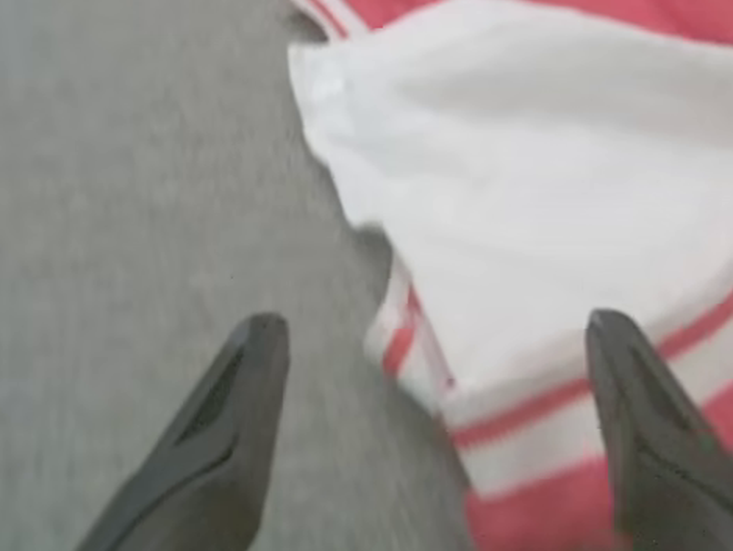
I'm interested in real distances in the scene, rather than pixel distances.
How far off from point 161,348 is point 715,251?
0.363 feet

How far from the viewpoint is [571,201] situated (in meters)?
0.17

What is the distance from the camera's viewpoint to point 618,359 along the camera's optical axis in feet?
0.30

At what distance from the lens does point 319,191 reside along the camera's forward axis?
17.4 cm

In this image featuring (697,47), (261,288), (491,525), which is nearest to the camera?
(491,525)

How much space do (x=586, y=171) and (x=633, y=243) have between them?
0.079ft

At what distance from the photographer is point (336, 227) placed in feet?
0.54

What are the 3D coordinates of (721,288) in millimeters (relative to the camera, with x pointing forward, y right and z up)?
(133, 64, -2)

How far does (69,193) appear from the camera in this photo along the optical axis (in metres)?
0.17

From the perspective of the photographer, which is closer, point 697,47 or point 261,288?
point 261,288

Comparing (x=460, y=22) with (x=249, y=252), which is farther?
(x=460, y=22)

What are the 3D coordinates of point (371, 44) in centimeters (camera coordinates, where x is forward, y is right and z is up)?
(18.9, 0.1, 5.7)

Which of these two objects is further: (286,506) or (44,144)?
(44,144)

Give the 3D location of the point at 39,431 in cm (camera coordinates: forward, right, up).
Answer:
(12.8, -5.3, -2.5)

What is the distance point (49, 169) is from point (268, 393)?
0.10m

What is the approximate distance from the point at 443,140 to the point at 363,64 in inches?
1.16

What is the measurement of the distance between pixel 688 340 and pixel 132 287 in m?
0.10

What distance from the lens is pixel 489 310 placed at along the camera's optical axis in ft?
0.43

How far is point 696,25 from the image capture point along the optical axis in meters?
0.24

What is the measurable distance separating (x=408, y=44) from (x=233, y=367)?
0.377 feet

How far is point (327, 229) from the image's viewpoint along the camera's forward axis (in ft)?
0.54

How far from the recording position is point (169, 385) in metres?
0.14

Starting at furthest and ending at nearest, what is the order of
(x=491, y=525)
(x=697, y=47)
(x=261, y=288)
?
(x=697, y=47) > (x=261, y=288) > (x=491, y=525)
